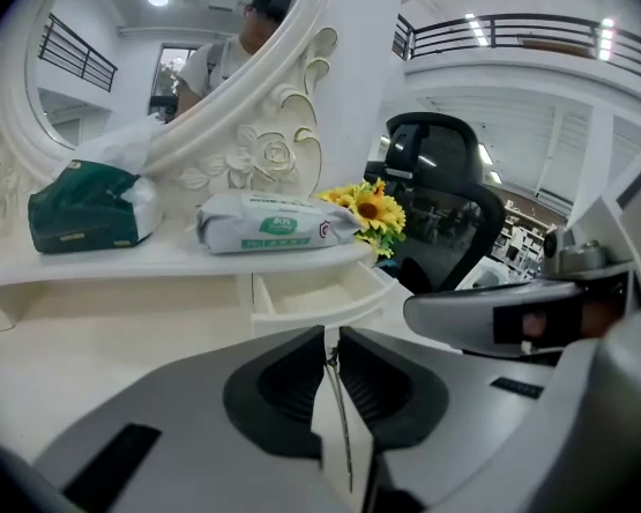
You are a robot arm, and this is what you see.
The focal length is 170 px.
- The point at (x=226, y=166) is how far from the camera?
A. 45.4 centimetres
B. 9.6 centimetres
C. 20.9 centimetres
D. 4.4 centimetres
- C
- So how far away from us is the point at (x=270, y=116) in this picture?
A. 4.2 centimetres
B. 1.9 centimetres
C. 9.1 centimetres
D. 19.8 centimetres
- D
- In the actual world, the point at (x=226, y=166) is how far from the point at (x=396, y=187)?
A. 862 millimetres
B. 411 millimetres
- B
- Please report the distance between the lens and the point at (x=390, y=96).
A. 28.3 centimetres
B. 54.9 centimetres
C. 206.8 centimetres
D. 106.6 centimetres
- C
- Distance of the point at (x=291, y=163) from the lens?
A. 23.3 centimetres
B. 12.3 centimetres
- A
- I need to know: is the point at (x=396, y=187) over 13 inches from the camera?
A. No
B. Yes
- B
